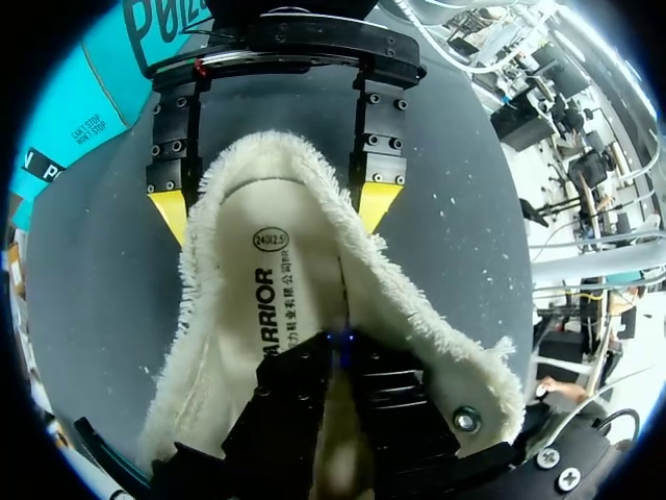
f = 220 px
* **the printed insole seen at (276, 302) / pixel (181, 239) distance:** 5.4 cm
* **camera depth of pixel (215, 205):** 7.9 cm
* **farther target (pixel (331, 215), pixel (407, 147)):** pixel (407, 147)
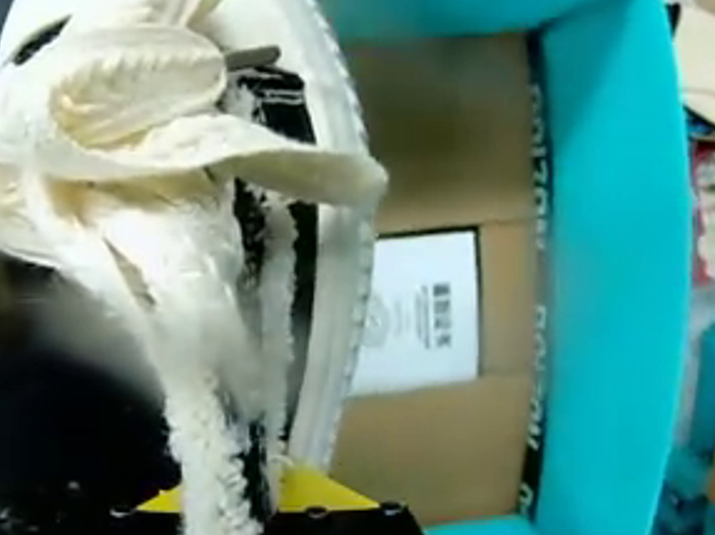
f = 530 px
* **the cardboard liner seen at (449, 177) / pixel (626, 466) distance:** 22.6 cm
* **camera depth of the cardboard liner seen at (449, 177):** 36.3 cm
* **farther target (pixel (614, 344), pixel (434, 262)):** pixel (434, 262)
